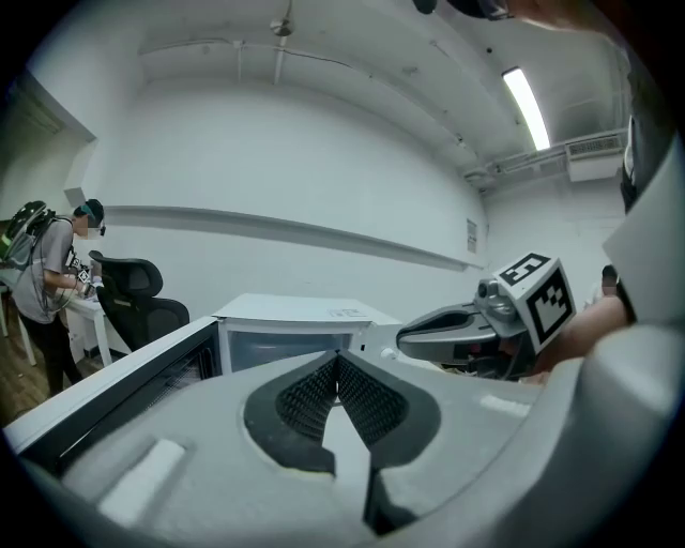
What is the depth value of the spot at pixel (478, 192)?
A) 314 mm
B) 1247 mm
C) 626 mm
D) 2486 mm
D
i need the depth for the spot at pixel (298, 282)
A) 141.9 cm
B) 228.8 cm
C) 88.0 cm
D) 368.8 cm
A
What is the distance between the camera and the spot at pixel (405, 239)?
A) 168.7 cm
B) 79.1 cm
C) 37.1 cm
A
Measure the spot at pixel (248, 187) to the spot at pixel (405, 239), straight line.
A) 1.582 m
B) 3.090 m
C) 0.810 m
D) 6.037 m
A
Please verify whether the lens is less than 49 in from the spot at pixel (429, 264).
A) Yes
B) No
B
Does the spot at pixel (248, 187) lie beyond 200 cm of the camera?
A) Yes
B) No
B
